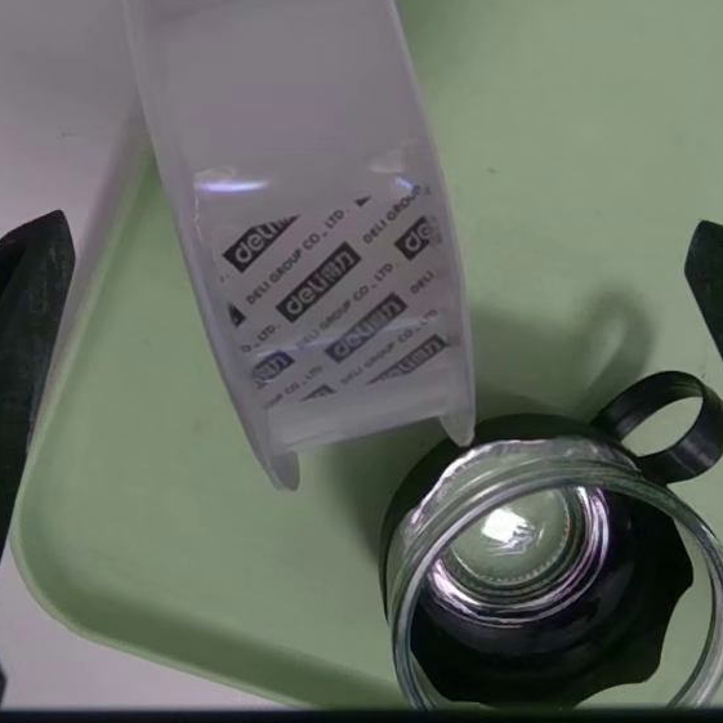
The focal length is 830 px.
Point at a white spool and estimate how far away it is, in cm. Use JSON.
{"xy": [288, 181], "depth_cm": 11.1}
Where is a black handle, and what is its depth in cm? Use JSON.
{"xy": [712, 440], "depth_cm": 18.6}
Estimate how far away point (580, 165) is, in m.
0.21
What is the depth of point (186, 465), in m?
0.22
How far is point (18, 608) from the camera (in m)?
0.23
